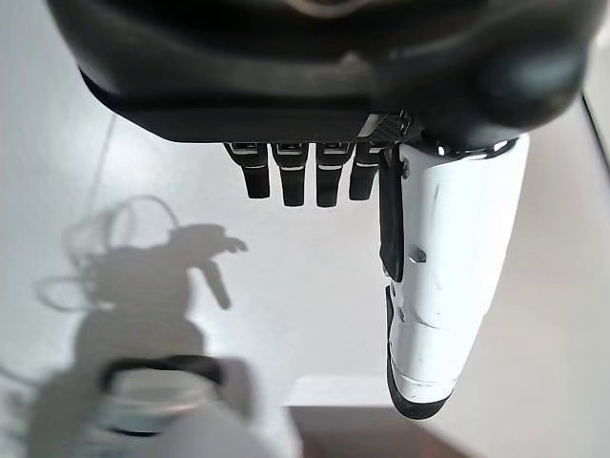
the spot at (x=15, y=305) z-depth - 0.383m
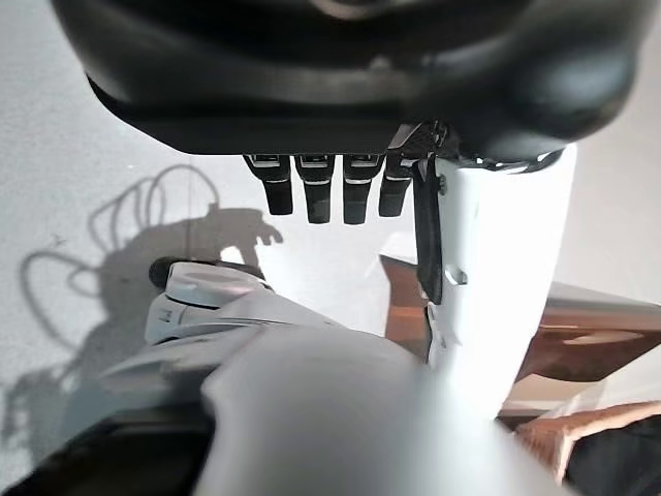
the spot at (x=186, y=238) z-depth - 0.514m
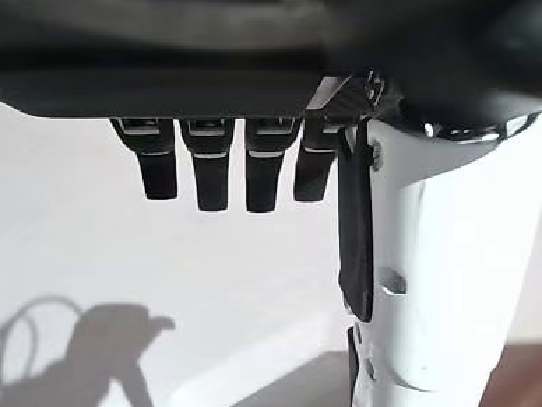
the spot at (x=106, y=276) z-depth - 0.540m
